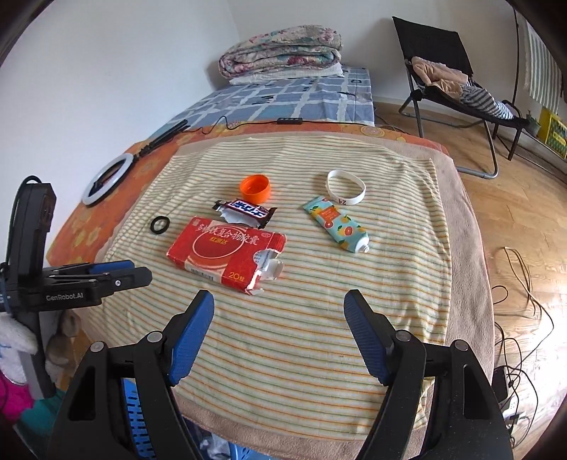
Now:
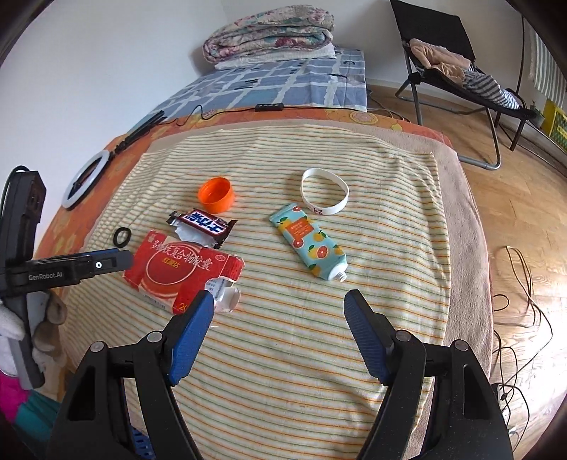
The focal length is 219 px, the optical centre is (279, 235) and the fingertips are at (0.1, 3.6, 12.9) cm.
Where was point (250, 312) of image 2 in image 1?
[292, 279]
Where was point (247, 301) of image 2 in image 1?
[290, 270]
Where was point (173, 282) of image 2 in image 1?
[222, 256]
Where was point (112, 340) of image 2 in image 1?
[148, 318]
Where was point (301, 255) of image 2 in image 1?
[331, 234]
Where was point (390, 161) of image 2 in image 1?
[396, 165]
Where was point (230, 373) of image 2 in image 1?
[275, 331]
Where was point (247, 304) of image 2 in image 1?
[289, 272]
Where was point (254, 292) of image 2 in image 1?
[295, 263]
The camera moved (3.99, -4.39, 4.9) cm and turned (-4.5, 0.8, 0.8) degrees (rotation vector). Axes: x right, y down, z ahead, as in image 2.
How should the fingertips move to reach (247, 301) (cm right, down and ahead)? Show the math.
Same point in image 1: (290, 270)
Lens distortion: small
With the camera's turn undone = (290, 270) rotated by (4.5, -0.8, -0.8) degrees = (287, 252)
Parallax in y = 252 - 301 = -49 px
Pixels from centre = 252 - 235 = 17 px
Depth = (focal length * move down - pixels from centre * move ahead) / parallax = (219 * (-4.39) - 17 * 4.9) / (-49) = (-961.41 - 83.3) / (-49) = -1044.71 / (-49) = 21.3 cm
Right of the camera ≈ -3.2 cm
Down from the camera ≈ 6.7 cm
From the fingertips = (right, down, depth) - fingertips = (-3.2, 6.7, 21.3) - (0.1, 3.6, 12.9) = (-3.3, 3.1, 8.4) cm
Between the fingers? no
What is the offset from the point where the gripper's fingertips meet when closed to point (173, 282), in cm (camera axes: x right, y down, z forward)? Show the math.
Same point in image 1: (222, 256)
Lens distortion: too large to triangulate
Depth by eye ≈ 20.7 cm
Right of the camera ≈ -11.1 cm
Down from the camera ≈ 5.0 cm
From the fingertips = (right, down, depth) - fingertips = (-11.1, 5.0, 20.7) - (0.1, 3.6, 12.9) = (-11.2, 1.4, 7.8) cm
Between the fingers? no
